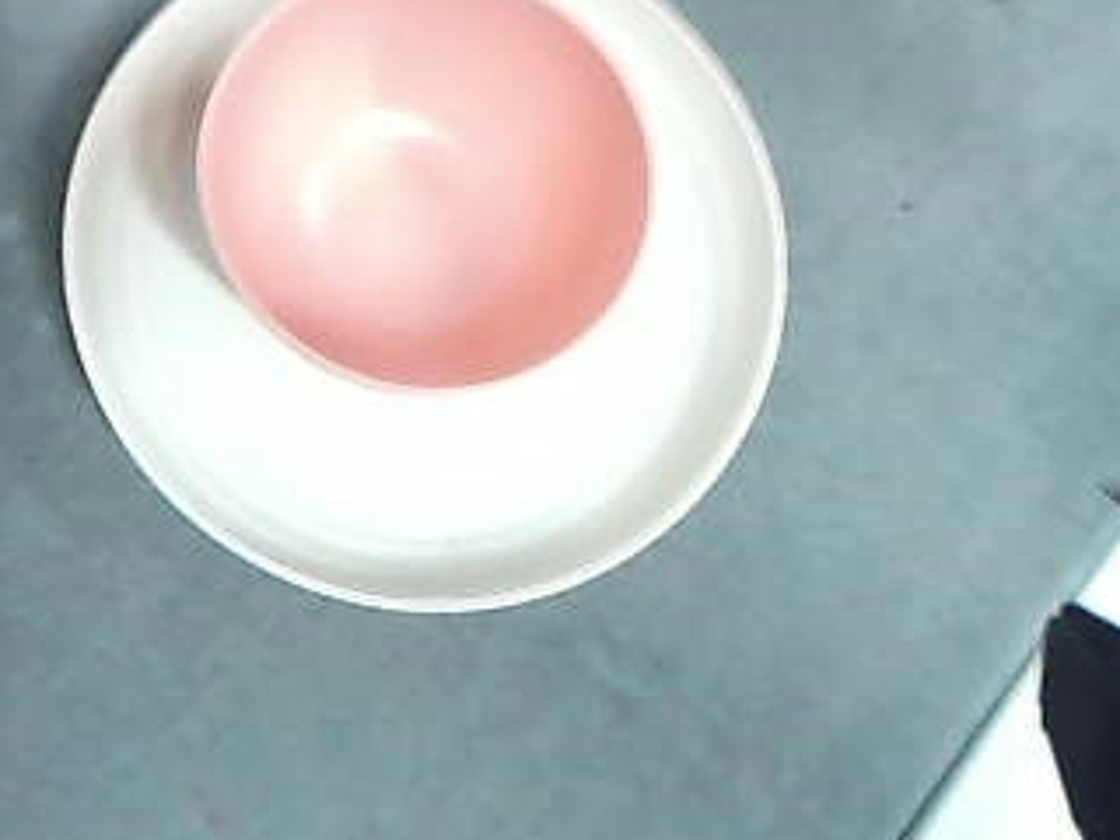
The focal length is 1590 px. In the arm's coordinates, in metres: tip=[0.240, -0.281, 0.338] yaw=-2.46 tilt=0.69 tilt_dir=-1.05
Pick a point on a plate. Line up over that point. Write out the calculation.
Plate: pixel (512, 488)
Spot straight below the gripper: (323, 773)
Offset right in the image ≈ 0.050 m
Offset up in the image ≈ 0.075 m
Image right, in the arm's axes = (cos(yaw), sin(yaw)) = (cos(-2.46), sin(-2.46)) = (-0.777, -0.630)
Image up, in the arm's axes = (-sin(yaw), cos(yaw)) = (0.630, -0.777)
Move = offset right · image right + offset up · image up = 0.050 · (-0.777, -0.630) + 0.075 · (0.630, -0.777) = (0.008, -0.090) m
Target = tip + move = (0.240, -0.281) + (0.008, -0.090) = (0.248, -0.371) m
Distance to move = √(0.008² + (-0.090)²) = 0.090 m
Lined up already (within 0.02 m)? 0.090 ≥ 0.02, so no
